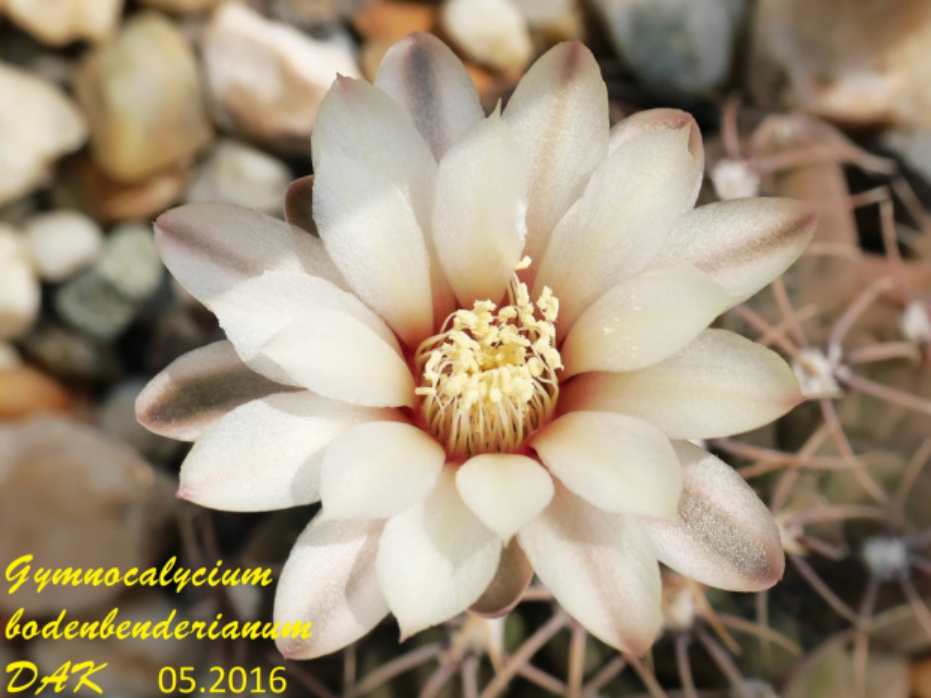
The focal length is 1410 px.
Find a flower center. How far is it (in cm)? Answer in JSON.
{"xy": [491, 373], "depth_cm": 11.1}
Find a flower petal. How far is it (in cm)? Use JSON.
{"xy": [382, 159], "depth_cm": 10.3}
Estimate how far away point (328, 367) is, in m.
0.099
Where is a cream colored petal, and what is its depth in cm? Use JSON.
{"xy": [695, 388], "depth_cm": 9.9}
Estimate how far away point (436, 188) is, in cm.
10.4
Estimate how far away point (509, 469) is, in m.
0.099
